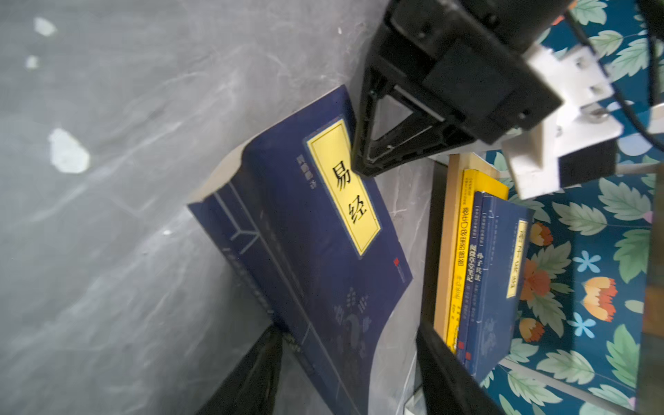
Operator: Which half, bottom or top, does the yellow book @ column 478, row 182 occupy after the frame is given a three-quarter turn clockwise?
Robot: top
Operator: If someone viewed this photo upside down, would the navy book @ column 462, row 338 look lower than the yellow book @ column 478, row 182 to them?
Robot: no
